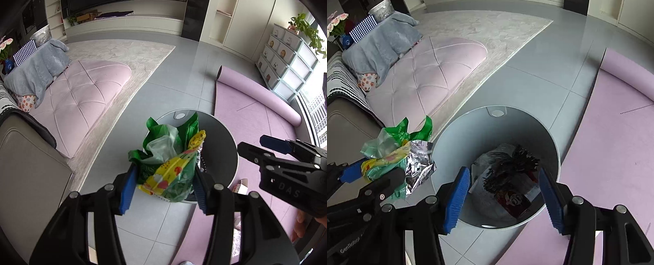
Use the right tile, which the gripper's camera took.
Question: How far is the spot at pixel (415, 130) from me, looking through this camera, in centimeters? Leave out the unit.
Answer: 63.3

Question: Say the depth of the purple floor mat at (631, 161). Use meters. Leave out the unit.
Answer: 0.408

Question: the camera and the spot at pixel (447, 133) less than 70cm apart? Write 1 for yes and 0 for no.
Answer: 1

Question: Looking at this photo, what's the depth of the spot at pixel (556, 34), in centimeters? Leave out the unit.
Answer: 84.0

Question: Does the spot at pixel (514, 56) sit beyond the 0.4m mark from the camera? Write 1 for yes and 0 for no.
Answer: 1

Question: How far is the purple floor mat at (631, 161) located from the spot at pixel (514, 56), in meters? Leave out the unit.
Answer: 0.763

